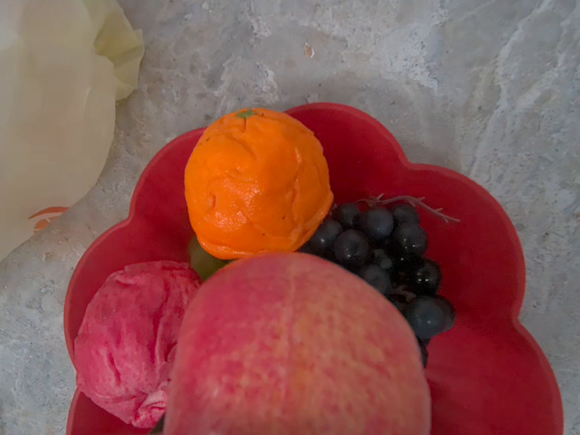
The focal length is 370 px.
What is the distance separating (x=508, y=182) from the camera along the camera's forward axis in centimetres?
23.7

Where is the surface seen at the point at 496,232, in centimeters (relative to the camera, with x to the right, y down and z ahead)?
(10.3, 0.7, 18.8)

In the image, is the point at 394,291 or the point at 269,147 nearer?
the point at 269,147

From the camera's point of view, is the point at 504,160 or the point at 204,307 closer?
the point at 204,307

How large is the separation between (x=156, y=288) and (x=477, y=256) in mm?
160

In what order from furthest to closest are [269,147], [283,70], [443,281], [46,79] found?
[283,70] → [443,281] → [46,79] → [269,147]

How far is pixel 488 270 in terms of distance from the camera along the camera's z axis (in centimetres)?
19.2

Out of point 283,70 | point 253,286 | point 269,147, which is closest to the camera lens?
point 253,286

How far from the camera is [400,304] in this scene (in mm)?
190

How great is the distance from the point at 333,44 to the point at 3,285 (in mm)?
301

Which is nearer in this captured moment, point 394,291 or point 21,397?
point 394,291

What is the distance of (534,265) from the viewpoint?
0.228 m

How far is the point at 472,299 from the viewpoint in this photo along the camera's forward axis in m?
0.200

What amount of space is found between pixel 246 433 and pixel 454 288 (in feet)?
0.557

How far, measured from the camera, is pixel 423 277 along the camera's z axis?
194 millimetres

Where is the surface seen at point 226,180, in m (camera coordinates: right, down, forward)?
(-0.028, -0.015, 0.160)

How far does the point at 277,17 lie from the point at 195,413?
0.896 ft

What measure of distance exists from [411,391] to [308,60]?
23.8cm

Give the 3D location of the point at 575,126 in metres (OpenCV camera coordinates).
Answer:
(0.179, -0.054, 0.237)

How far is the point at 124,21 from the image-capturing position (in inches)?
11.29

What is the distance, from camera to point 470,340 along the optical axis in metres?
0.201

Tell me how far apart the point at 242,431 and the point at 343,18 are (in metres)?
0.271

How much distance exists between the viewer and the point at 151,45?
29.4cm
